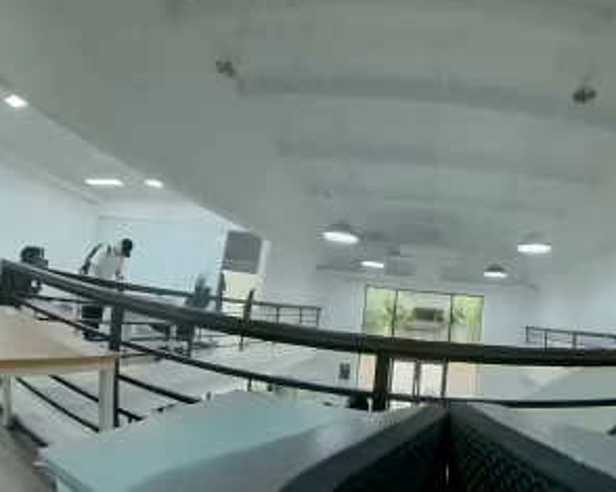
depth from camera for the surface at (535, 3) -> 5.9 ft
depth from camera for the surface at (554, 93) -> 8.6 ft
the camera and the surface at (457, 101) less than 7 ft apart? Reply YES or NO. -> NO
Determine the distance from the surface at (554, 93) to the surface at (457, 101). -> 3.9 ft
